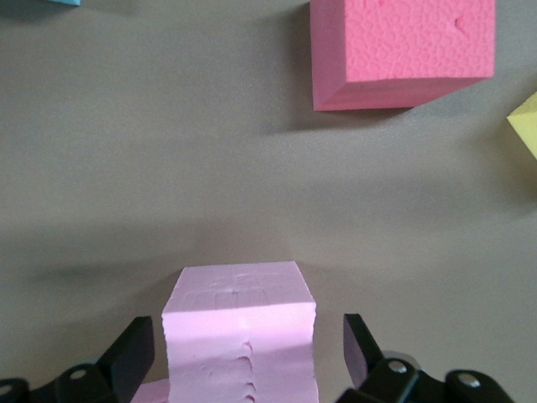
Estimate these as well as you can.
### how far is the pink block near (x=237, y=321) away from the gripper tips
roughly 4.2 cm

